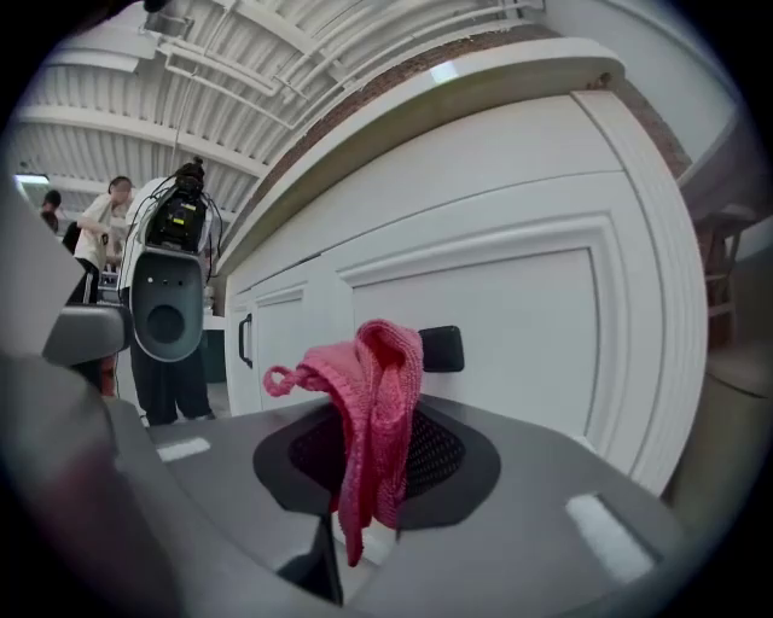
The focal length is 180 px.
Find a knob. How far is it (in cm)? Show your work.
Position in the image: (441, 347)
Endpoints: (439, 327), (445, 372)
Apparent size = sqrt((445 - 439)^2 + (372 - 327)^2) = 45 px
Physical size: about 3.0 cm
Distance from the camera = focal length * physical size / apparent size = 180 * 3.0 / 45 = 12.0 cm
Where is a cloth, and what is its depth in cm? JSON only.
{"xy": [373, 421], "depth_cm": 7.3}
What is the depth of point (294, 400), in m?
0.251
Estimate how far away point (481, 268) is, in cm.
11.6
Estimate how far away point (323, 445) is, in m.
0.067
